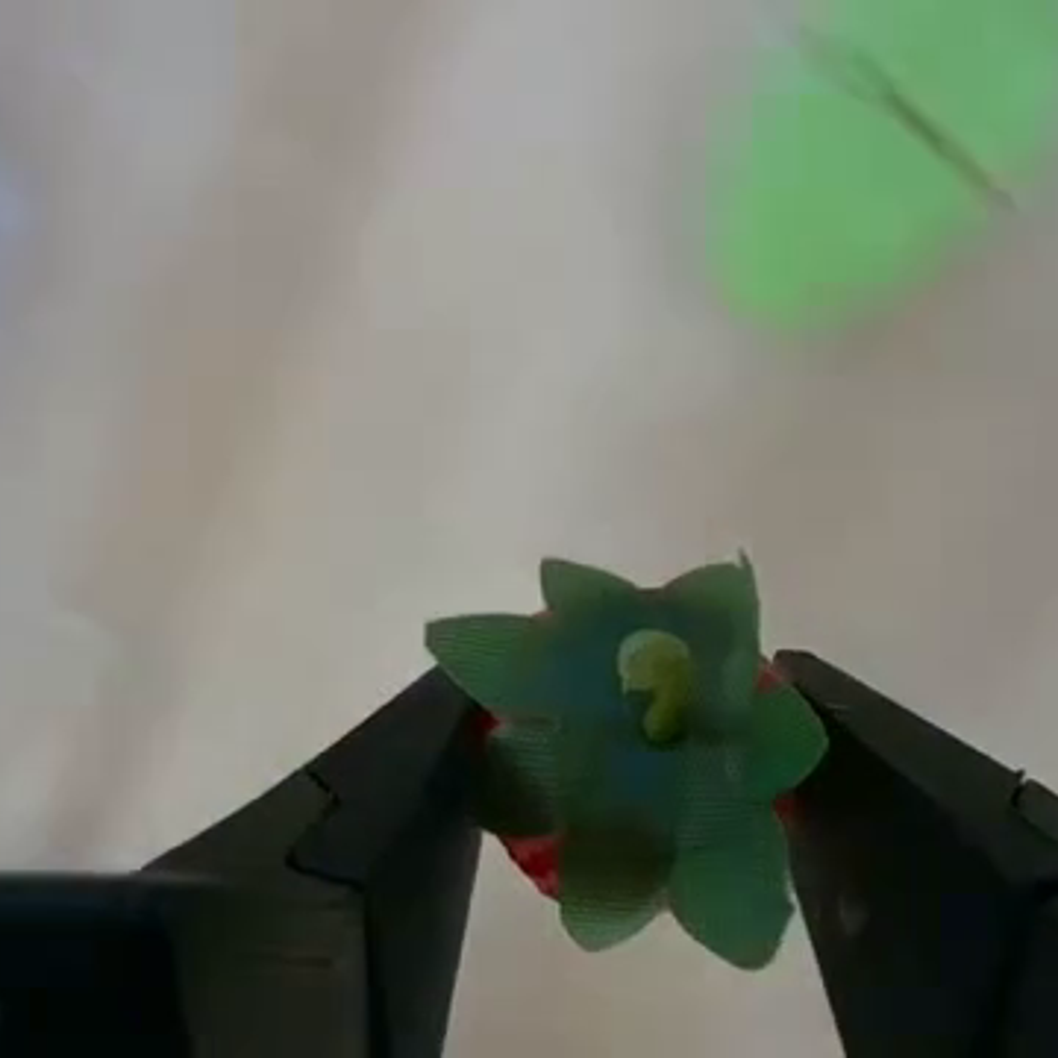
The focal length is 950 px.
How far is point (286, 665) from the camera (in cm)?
26.1
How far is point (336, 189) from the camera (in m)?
0.24
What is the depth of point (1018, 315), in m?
0.21
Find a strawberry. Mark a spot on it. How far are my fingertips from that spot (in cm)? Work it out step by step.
Where the fingertips would meet: at (614, 705), depth ≈ 11.0 cm
Strawberry: at (627, 747), depth ≈ 8.6 cm
Forward = object depth - fingertip depth = 8.6 - 11.0 = -2.4 cm
Right of the fingertips ≈ -0.1 cm
Down from the fingertips ≈ 0.0 cm
Total distance = sqrt(forward^2 + right^2 + down^2) = sqrt((-2.4)^2 + (-0.1)^2 + 0.0^2) = 2.4 cm
